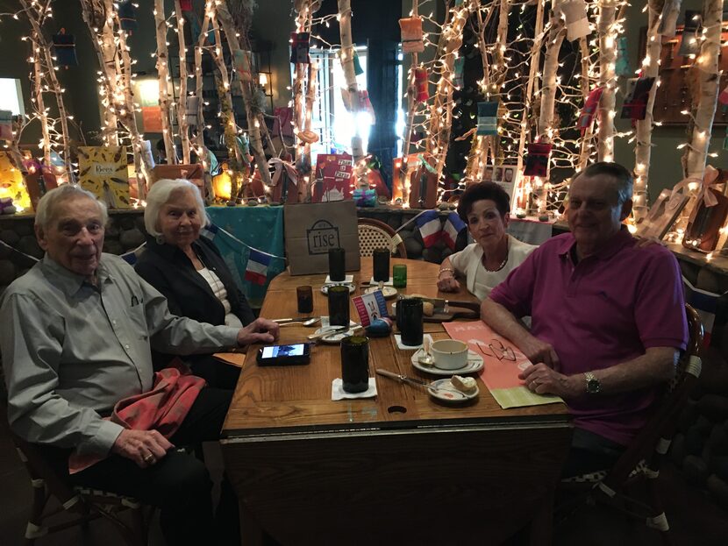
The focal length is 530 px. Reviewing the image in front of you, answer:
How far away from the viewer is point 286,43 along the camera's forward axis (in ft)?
23.2

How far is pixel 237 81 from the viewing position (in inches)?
132

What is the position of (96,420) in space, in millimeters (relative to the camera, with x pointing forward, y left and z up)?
(1395, 704, -389)

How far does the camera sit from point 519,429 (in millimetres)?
1189

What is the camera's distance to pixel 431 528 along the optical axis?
4.27 feet

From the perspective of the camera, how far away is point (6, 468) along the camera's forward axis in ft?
7.68

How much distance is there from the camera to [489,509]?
50.4 inches

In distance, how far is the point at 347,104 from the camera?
3246 mm

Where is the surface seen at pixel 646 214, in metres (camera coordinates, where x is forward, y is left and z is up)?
(2.50, -1.34, 0.28)

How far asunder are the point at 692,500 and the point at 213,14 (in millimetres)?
3553

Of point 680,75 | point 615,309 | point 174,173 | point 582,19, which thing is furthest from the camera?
point 680,75

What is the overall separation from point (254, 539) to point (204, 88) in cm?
725

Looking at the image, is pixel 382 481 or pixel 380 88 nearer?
pixel 382 481

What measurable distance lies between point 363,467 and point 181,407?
701 mm

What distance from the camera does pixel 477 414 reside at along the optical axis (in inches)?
47.2

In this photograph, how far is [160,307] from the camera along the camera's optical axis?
1817 mm

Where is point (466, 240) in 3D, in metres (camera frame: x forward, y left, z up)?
(3.27, -0.63, 0.20)

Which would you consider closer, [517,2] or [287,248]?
[287,248]

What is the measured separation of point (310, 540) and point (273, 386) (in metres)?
0.38

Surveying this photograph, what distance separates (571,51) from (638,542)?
4269 millimetres

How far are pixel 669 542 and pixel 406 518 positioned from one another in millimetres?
970

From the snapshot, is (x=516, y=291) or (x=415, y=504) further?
(x=516, y=291)

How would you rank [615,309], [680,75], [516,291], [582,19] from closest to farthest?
[615,309] < [516,291] < [582,19] < [680,75]
